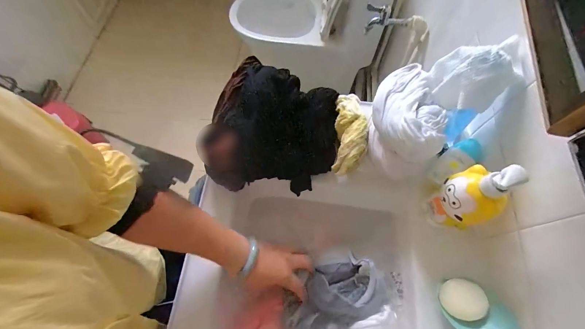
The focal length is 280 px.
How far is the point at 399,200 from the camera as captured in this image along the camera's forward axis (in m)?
0.517

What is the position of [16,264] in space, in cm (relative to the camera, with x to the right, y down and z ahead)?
(-19.7, 7.2, 19.8)

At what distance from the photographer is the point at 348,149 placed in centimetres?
48.3

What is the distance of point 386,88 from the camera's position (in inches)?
18.57

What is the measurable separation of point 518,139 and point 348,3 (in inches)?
34.20

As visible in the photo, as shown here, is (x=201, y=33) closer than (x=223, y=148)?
No

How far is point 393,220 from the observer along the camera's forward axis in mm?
527

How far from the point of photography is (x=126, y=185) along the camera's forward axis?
303 mm

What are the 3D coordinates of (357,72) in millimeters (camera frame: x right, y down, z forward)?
(315, -447, 1338)

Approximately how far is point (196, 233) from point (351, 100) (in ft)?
1.215

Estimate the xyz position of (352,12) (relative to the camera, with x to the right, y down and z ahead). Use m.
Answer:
(0.234, -0.590, 1.072)

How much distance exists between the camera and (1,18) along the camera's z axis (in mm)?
1251

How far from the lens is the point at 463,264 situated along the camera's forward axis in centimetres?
46.1

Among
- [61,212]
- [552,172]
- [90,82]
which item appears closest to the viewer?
[61,212]

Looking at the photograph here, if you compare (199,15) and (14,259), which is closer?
(14,259)

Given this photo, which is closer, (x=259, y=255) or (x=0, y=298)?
(x=0, y=298)

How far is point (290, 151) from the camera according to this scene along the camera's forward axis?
0.533m

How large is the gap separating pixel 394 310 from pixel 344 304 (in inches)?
3.44

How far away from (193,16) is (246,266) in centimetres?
128.9

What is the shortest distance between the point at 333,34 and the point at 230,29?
0.461 m

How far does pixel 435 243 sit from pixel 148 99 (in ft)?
5.704

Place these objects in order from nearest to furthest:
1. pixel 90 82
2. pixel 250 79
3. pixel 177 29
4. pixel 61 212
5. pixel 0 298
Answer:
pixel 0 298, pixel 61 212, pixel 250 79, pixel 177 29, pixel 90 82

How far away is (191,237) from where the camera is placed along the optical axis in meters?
0.375
